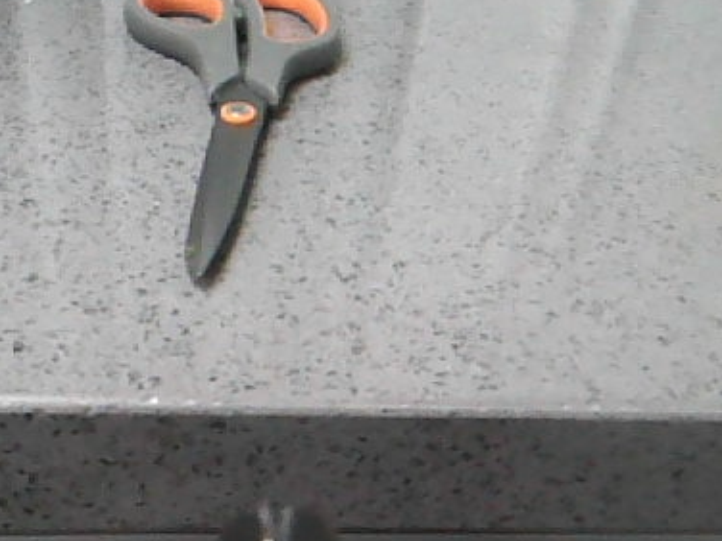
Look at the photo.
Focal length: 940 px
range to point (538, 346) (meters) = 0.223
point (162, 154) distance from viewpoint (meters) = 0.278
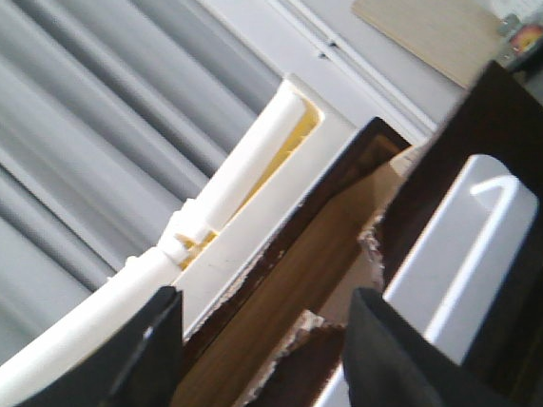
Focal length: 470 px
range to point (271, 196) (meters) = 0.323
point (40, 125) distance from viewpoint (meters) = 0.820
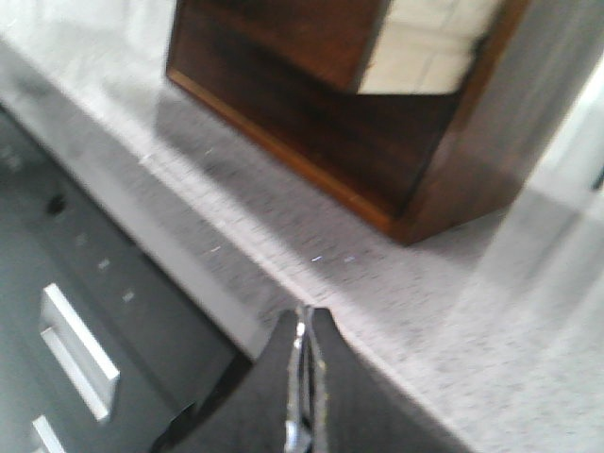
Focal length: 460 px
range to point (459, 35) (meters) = 0.271
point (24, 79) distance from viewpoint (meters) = 0.482
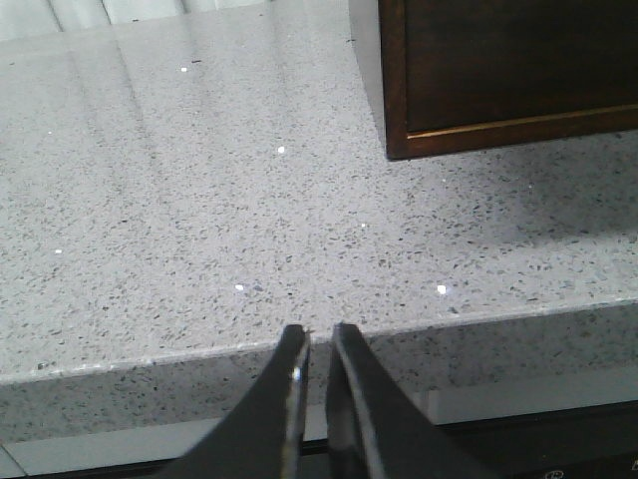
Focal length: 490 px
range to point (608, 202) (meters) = 0.230
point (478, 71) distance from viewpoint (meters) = 0.255
